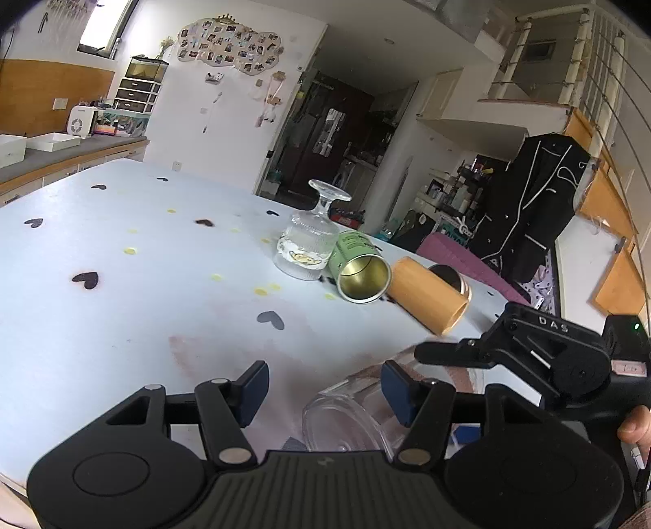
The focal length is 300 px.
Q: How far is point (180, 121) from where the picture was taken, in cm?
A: approx. 200 cm
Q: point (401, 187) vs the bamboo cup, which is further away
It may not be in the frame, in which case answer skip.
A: point (401, 187)
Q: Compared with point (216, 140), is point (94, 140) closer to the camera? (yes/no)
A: yes
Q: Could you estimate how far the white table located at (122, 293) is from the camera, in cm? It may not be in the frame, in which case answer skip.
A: approx. 23 cm
